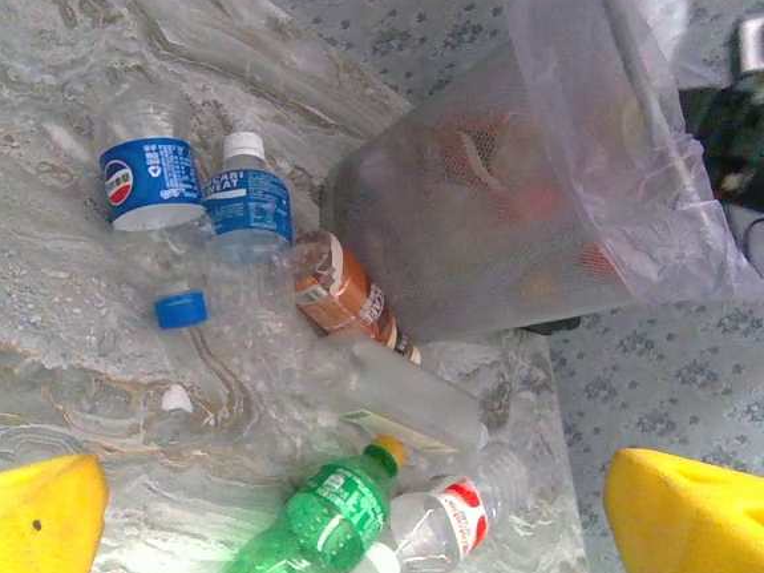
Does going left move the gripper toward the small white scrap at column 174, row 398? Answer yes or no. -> Yes
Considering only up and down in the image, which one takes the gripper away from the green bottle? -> Up
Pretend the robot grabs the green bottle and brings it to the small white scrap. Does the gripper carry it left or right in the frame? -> Left
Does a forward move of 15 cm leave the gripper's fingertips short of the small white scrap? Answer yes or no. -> Yes
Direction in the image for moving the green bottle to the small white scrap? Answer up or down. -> Up
